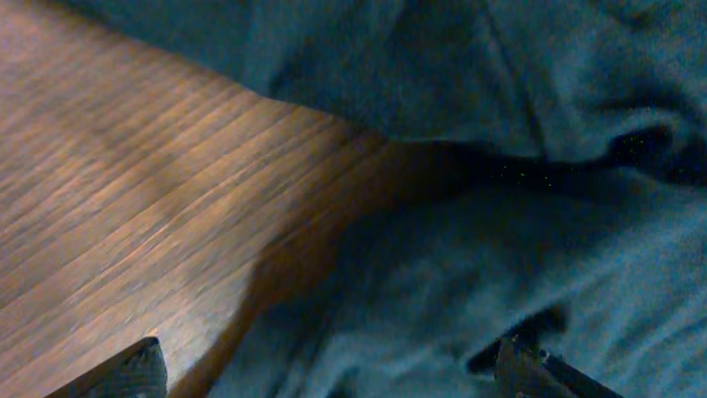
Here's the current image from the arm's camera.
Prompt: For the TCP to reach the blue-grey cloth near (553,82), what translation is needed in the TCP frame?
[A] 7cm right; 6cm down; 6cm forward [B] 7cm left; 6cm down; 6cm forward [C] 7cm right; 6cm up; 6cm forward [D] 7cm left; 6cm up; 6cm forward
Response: [C]

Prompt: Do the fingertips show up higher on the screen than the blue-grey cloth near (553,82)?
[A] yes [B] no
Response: [B]

